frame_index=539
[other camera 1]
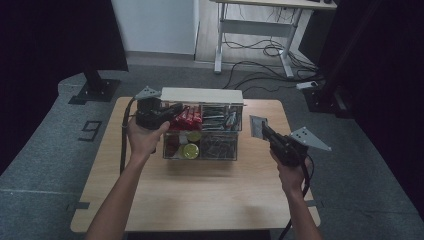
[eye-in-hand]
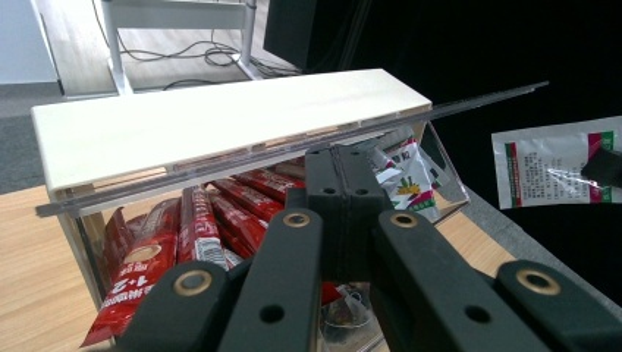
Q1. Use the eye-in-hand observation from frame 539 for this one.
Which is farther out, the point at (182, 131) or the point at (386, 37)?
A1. the point at (386, 37)

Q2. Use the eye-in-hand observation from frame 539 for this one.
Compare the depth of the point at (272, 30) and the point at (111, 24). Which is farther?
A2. the point at (272, 30)

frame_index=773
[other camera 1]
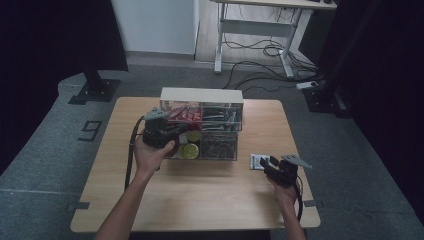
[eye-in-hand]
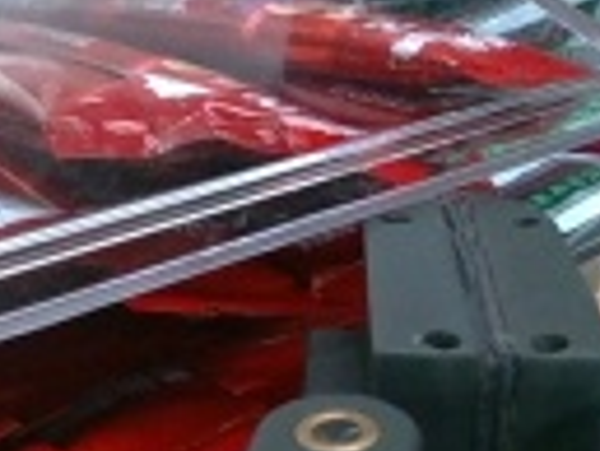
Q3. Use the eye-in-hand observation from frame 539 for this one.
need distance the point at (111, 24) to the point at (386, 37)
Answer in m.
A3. 1.30 meters

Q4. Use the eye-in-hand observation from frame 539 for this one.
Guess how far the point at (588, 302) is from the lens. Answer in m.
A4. 0.05 meters

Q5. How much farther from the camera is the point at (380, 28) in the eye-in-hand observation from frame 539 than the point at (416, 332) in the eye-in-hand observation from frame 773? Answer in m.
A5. 1.41 meters

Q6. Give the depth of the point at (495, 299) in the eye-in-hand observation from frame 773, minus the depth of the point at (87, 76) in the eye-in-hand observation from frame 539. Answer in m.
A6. -1.53 meters

